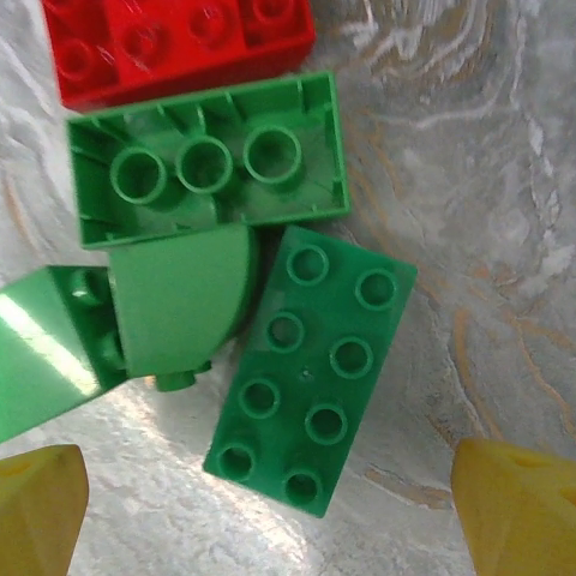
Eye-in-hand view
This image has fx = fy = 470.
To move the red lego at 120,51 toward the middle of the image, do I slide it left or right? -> right
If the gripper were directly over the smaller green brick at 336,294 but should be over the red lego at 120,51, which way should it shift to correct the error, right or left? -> left
